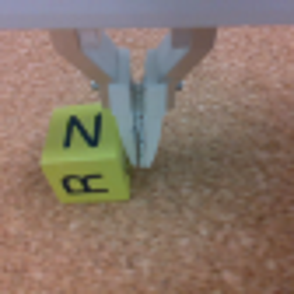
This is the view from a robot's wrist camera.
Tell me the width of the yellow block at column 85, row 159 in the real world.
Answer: approx. 3.8cm
